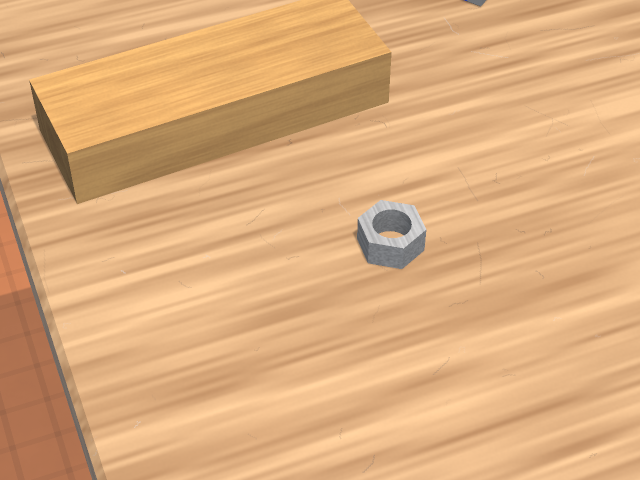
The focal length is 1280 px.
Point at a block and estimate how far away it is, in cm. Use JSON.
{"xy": [209, 94], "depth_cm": 35.7}
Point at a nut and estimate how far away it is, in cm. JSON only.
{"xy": [394, 222], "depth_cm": 34.6}
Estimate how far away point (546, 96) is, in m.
0.39
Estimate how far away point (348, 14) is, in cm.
38.2
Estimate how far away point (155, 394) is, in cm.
31.1
